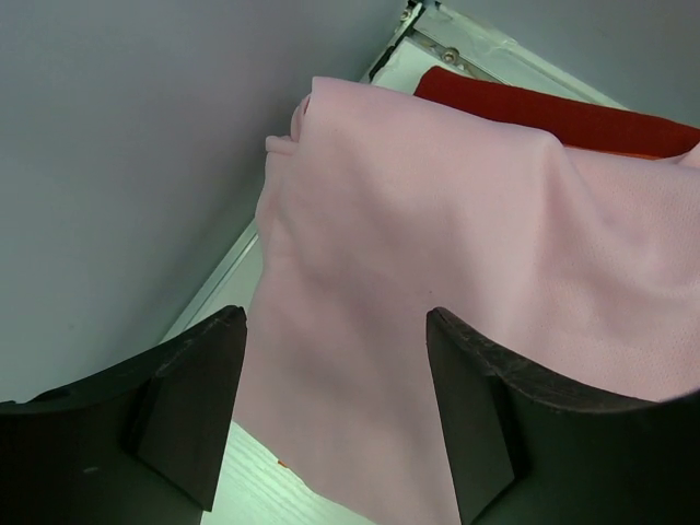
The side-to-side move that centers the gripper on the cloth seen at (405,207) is 3.0 cm right.
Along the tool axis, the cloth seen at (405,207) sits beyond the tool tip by 6.3 cm.
